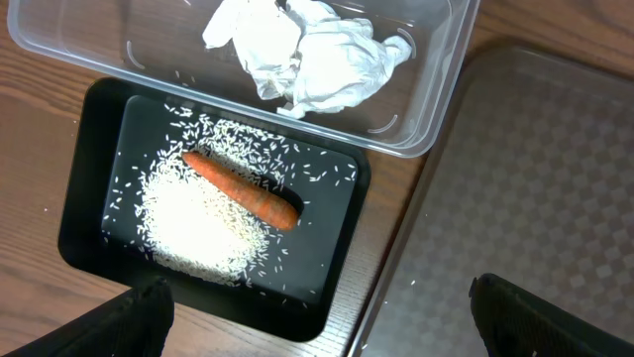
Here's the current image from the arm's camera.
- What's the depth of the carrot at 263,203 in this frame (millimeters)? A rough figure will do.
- 301 millimetres
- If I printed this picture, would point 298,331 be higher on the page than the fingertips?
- no
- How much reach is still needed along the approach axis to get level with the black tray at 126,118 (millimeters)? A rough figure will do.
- 255 millimetres
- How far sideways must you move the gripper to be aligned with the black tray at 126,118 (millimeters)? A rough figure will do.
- 202 millimetres left
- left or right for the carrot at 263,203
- left
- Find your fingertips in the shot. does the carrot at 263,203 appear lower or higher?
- higher
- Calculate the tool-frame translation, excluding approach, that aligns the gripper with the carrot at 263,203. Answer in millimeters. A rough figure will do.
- 52 millimetres left, 81 millimetres down
